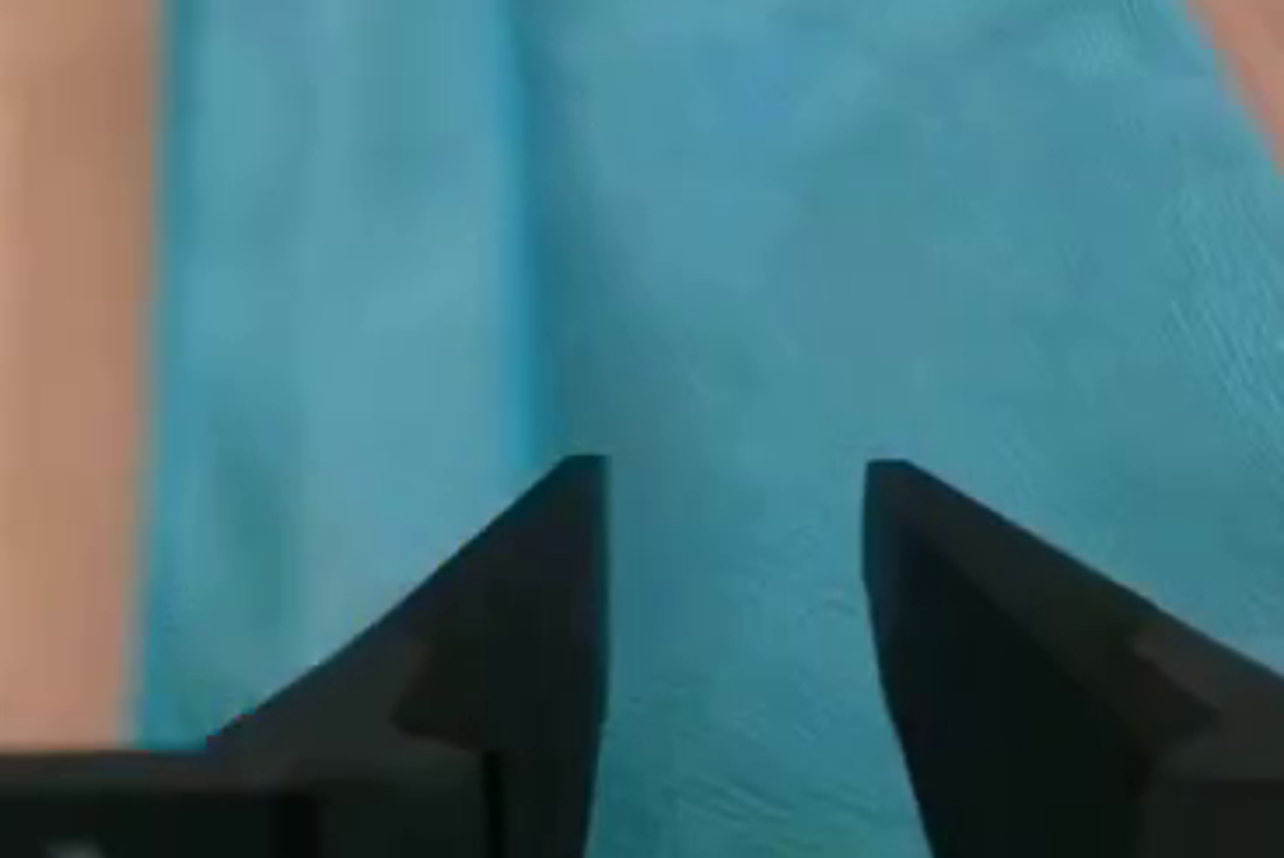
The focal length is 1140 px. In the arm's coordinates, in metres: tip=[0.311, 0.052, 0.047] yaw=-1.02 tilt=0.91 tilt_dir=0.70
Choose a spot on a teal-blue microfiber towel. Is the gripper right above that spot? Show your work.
Teal-blue microfiber towel: pixel (718, 169)
Where the gripper would land: (804, 652)
Offset right in the image ≈ -0.010 m
Offset up in the image ≈ 0.083 m
Image right, in the arm's axes = (cos(yaw), sin(yaw)) = (cos(-1.02), sin(-1.02)) = (0.523, -0.852)
Image up, in the arm's axes = (-sin(yaw), cos(yaw)) = (0.852, 0.523)
Move = offset right × image right + offset up × image up = -0.010 × (0.523, -0.852) + 0.083 × (0.852, 0.523) = (0.065, 0.052) m
Target = tip + move = (0.311, 0.052) + (0.065, 0.052) = (0.376, 0.104) m
Length of the move = √(0.065² + 0.052²) = 0.083 m
Lined up (within 0.02 m)? 0.083 ≥ 0.02, so no
